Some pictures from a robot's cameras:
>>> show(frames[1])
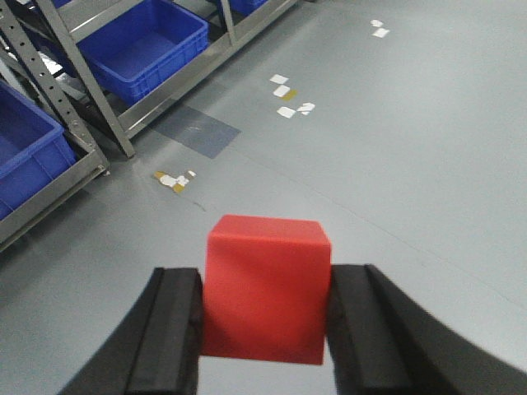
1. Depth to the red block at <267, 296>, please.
About 10.2 cm.
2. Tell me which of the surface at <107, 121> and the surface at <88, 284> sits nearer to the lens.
The surface at <88, 284>.
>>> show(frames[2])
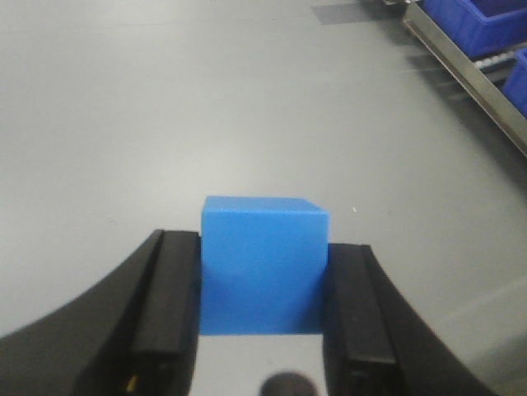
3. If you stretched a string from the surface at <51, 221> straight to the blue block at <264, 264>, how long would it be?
About 114.8 cm.
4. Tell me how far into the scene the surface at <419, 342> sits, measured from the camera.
About 7.6 cm.
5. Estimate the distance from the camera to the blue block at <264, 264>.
About 10.4 cm.
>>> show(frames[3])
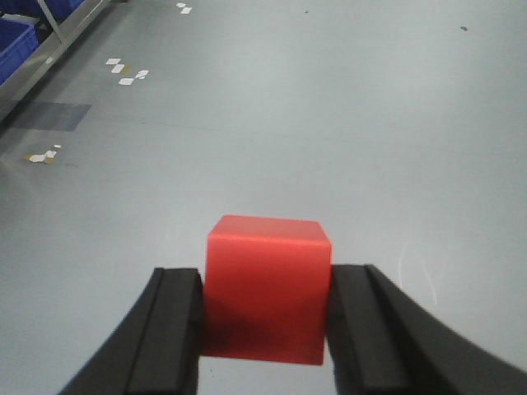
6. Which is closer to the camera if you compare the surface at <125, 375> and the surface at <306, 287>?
The surface at <125, 375>.
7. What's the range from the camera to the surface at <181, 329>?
About 8.2 cm.
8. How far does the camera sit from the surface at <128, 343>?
About 7.7 cm.
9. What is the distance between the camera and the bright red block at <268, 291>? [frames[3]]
About 9.7 cm.
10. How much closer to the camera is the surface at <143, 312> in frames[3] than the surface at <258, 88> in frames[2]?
153.4 cm.
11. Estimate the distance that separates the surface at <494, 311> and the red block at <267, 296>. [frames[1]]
About 115.1 cm.
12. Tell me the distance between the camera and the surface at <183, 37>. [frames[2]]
About 180.8 cm.
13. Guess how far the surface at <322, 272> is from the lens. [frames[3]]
About 9.7 cm.
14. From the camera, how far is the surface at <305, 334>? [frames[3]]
About 9.0 cm.
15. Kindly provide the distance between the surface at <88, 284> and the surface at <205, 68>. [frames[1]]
About 127.4 cm.
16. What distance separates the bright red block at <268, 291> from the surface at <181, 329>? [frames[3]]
About 2.3 cm.
